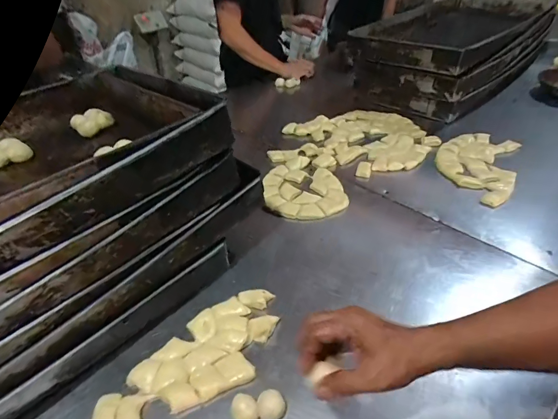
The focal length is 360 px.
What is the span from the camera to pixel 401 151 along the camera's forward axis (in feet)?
2.89

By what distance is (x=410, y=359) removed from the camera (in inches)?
12.77

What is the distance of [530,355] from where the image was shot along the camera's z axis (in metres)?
0.32

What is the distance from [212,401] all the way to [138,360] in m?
0.14

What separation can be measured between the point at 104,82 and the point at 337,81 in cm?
78.4

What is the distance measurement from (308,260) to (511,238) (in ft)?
1.24

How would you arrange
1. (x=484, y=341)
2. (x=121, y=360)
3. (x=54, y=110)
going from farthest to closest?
(x=54, y=110) > (x=121, y=360) > (x=484, y=341)

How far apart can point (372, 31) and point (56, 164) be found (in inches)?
35.90

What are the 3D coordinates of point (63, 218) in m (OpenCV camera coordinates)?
(-0.233, 0.010, 0.388)

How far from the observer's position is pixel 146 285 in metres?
0.51

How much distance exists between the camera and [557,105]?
3.436 ft

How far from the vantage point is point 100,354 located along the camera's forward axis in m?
0.51

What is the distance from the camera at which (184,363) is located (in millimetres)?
500

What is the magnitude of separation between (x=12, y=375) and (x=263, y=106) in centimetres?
109.4

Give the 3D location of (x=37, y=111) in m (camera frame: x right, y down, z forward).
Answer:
(-0.420, -0.171, 0.628)

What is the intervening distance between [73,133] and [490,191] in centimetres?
80.6

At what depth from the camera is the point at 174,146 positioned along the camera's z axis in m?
0.44

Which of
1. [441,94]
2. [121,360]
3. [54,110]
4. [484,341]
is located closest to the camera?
[484,341]

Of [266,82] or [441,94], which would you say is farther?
[266,82]

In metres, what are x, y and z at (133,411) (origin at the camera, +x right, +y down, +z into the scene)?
(-0.183, 0.255, 0.453)

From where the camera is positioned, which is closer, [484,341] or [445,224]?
[484,341]

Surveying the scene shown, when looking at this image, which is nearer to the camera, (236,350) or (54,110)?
(236,350)

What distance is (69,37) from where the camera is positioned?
75.49 inches
